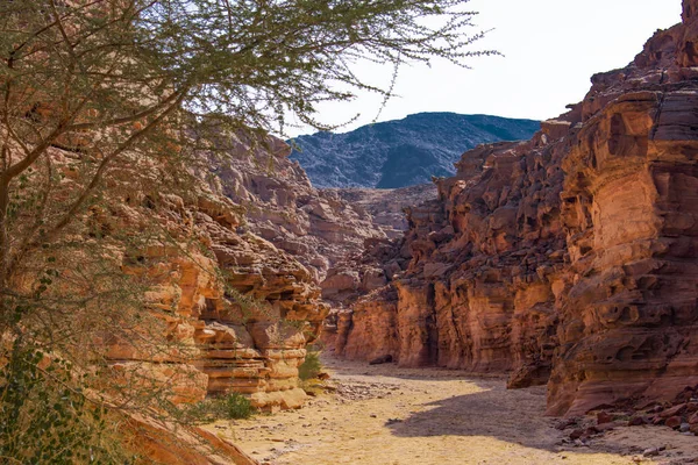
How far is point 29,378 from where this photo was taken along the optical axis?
15.0 feet

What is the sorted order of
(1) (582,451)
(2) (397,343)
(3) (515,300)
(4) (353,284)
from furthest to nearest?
(4) (353,284), (2) (397,343), (3) (515,300), (1) (582,451)

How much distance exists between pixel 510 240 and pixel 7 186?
3658 centimetres

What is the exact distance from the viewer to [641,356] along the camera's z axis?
13.9 meters

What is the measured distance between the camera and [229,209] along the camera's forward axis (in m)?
5.98

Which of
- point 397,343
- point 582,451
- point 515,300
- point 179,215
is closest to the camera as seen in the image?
point 582,451

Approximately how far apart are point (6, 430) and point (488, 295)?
3272cm

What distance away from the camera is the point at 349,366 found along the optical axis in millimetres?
43500

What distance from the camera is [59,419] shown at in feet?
16.4

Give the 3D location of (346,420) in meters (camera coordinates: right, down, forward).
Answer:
(-0.07, 4.55, 15.66)

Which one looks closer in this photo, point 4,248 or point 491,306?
point 4,248

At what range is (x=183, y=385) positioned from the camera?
12.2 m

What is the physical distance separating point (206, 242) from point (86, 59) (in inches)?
394

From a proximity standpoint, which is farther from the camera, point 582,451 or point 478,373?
point 478,373

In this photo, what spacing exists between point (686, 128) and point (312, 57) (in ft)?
41.0

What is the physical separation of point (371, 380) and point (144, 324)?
79.5ft

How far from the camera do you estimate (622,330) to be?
571 inches

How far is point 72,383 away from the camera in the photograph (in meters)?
5.25

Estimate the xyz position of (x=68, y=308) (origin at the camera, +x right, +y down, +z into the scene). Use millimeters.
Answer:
(-2315, 628, 5324)

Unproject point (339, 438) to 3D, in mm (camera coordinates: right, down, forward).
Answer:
(-195, 4070, 12734)

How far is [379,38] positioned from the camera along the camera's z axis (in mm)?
5414

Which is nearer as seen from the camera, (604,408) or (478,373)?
(604,408)

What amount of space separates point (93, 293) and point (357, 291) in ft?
177
